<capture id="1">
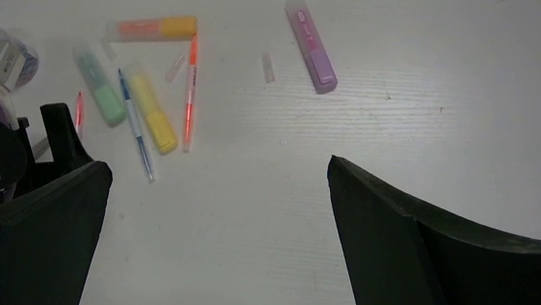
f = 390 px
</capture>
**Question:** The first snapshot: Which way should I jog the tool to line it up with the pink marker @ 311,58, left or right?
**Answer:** Right

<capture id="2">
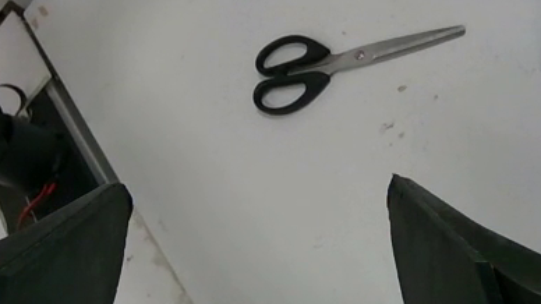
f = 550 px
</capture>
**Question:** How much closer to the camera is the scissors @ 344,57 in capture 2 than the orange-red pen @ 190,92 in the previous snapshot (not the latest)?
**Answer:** 0.063 meters

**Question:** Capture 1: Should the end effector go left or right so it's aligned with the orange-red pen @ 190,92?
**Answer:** Left

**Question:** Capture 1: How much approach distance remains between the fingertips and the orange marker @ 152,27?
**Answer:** 0.305 meters

